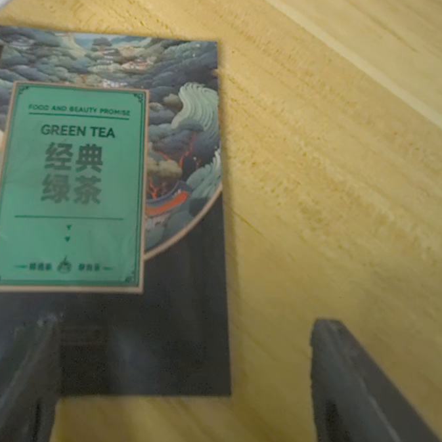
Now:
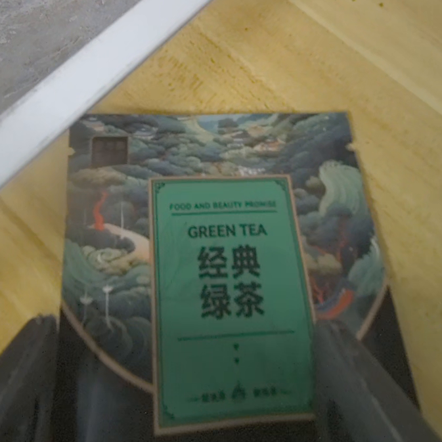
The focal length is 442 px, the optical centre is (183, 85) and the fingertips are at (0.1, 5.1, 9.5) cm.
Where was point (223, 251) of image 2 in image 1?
[71, 147]
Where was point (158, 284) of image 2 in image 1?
[5, 169]
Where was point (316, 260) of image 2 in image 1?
[158, 163]
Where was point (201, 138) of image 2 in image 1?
[74, 53]
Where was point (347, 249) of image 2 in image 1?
[190, 158]
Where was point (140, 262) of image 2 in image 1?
out of view
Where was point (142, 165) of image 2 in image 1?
[11, 70]
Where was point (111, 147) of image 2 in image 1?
out of view
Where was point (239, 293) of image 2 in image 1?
[79, 184]
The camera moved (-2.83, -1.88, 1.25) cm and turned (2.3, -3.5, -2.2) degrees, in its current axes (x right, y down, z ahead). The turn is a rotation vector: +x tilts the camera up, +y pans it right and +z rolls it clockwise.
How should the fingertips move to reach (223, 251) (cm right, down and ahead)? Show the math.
Same point in image 1: (71, 147)
Lens distortion: small
Without the rotation = (71, 147) rotated by (-2.3, 3.5, 2.2) degrees = (96, 160)
Shift in x = 96 - 223 = -127 px
Pixels from centre = 96 - 183 = -87 px
Depth = (focal length * move right - pixels from centre * move ahead) / shift = (442 * (-2.83) - (-87) * 1.25) / (-127) = (-1250.86 - (-108.75)) / (-127) = -1142.11 / (-127) = 9.0 cm
Right of the camera: about 0.8 cm
Down from the camera: about 3.1 cm
Offset = (right, down, depth) - fingertips = (0.8, 3.1, 9.0) - (0.1, 5.1, 9.5) = (0.7, -2.0, -0.5) cm
If I closed now, would that point be between the fingertips? no
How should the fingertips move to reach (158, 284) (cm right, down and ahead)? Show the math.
Same point in image 1: (5, 169)
Lens distortion: small
Without the rotation = (5, 169) rotated by (-2.3, 3.5, 2.2) degrees = (31, 179)
Shift in x = 31 - 158 = -127 px
Pixels from centre = 31 - 183 = -152 px
Depth = (focal length * move right - pixels from centre * move ahead) / shift = (442 * (-2.83) - (-152) * 1.25) / (-127) = (-1250.86 - (-190)) / (-127) = -1060.86 / (-127) = 8.4 cm
Right of the camera: about -0.5 cm
Down from the camera: about 3.5 cm
Offset = (right, down, depth) - fingertips = (-0.5, 3.5, 8.4) - (0.1, 5.1, 9.5) = (-0.6, -1.6, -1.1) cm
If I closed now, would that point be between the fingertips? no
